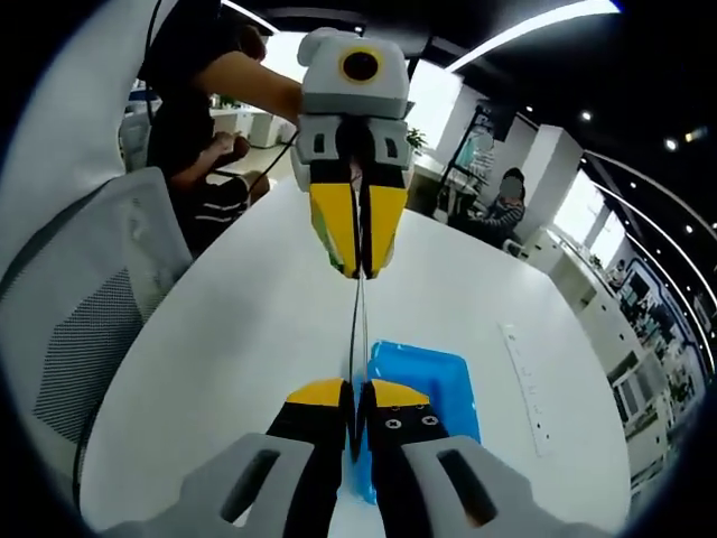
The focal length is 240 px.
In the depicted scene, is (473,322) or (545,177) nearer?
(473,322)

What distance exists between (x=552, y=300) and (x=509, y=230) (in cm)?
139.2

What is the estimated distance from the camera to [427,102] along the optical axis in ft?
10.74

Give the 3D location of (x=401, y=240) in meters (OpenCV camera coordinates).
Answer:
(0.102, -0.081, 0.566)

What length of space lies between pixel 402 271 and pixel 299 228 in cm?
22.4

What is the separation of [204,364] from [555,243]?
3.45 m

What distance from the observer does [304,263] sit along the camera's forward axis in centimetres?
38.1

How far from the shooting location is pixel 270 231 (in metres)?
0.42

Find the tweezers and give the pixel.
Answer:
(354,336)

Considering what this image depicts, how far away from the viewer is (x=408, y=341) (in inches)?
12.85

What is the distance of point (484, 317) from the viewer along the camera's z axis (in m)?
0.43

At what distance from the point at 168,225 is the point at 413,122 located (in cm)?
438.8

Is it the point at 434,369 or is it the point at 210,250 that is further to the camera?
the point at 210,250

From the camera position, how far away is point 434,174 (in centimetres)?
197.9

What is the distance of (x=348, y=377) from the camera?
254 millimetres

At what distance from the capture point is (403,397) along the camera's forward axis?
8.8 cm

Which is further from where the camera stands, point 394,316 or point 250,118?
point 250,118

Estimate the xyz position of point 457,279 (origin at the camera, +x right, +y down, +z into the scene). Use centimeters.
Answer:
(22.4, 1.3, 51.1)
